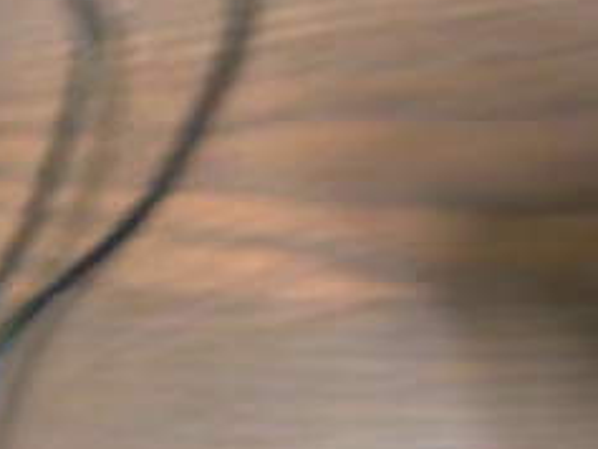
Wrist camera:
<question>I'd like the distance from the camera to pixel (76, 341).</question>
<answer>Around 9.6 in.</answer>
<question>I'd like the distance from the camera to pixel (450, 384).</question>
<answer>Around 7.8 in.</answer>
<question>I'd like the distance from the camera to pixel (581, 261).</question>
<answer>Around 7.7 in.</answer>
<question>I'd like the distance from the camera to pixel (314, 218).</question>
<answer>Around 8.9 in.</answer>
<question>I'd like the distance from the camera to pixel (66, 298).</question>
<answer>Around 9.9 in.</answer>
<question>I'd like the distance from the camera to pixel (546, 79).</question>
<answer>Around 8.4 in.</answer>
